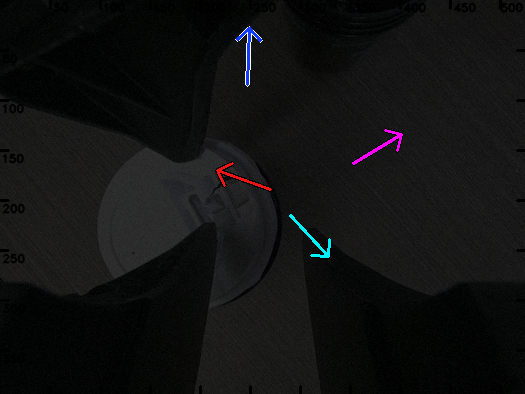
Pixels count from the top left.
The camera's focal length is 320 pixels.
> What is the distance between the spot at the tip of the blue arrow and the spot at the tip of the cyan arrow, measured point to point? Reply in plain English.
Going straight from the spot at the tip of the blue arrow to the spot at the tip of the cyan arrow covers 22.2 centimeters.
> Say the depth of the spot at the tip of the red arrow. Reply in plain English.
Relative to the camera, the spot at the tip of the red arrow sits at a depth of 15.2 centimeters.
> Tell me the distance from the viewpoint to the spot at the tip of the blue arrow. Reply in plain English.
The spot at the tip of the blue arrow sits 26.0 centimeters from the camera.
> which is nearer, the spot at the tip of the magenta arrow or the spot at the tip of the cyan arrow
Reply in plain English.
The nearer to the camera, of the spot at the tip of the magenta arrow and the spot at the tip of the cyan arrow, is the spot at the tip of the cyan arrow.
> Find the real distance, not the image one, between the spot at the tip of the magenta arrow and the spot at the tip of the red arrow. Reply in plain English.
Between the spot at the tip of the magenta arrow and the spot at the tip of the red arrow, the distance is 17.3 centimeters.
